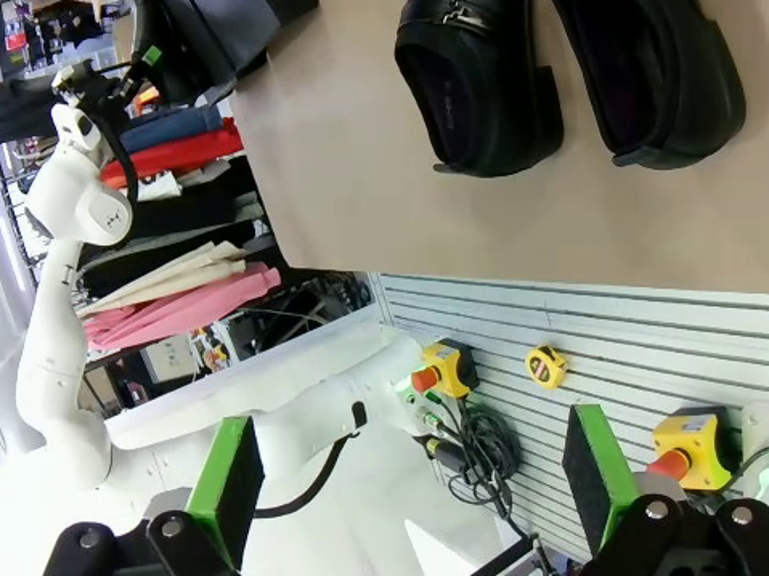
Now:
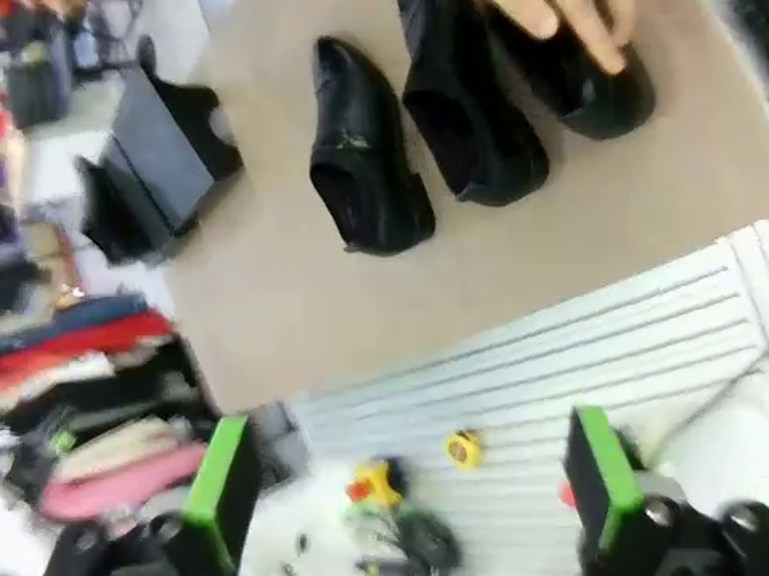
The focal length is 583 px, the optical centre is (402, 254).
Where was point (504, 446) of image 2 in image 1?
[591, 377]
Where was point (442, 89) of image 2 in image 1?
out of view
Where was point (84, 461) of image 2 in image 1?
[144, 287]
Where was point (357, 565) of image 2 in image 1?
[414, 437]
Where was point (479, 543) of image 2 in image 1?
[544, 459]
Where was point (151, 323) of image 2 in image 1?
[225, 138]
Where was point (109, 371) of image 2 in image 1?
[178, 192]
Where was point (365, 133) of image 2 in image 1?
[479, 5]
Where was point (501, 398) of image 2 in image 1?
[600, 328]
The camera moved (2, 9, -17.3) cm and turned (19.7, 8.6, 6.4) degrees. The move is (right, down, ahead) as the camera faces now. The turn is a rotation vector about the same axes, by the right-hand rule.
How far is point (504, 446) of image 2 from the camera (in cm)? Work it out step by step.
Match in image 1: (591, 377)
Lens distortion: too large to triangulate
Depth by eye ≈ 83.6 cm
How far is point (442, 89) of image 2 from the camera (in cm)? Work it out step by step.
Match in image 1: out of view, so can't triangulate
Depth by eye ≈ 48.0 cm
